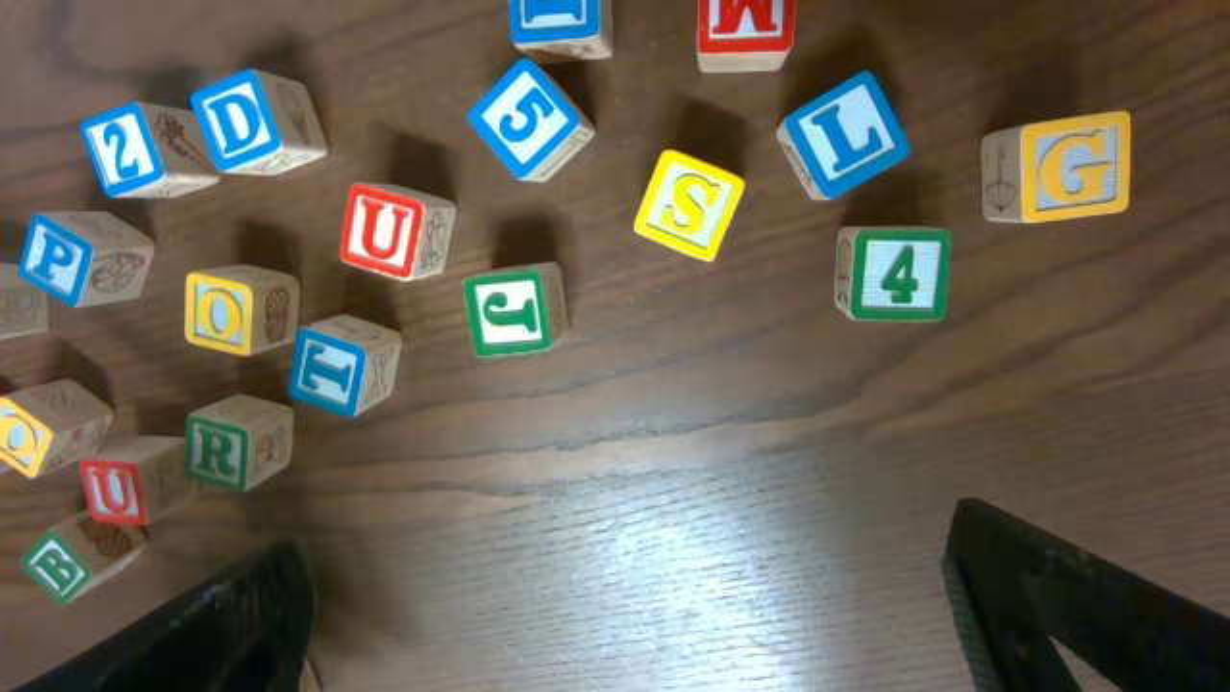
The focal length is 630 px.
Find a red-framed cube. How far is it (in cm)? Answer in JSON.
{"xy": [398, 220], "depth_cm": 22.8}
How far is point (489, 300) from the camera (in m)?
0.23
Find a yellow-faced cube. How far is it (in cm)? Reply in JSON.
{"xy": [694, 193], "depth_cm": 20.9}
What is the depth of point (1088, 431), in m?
0.23
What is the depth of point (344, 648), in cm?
31.2
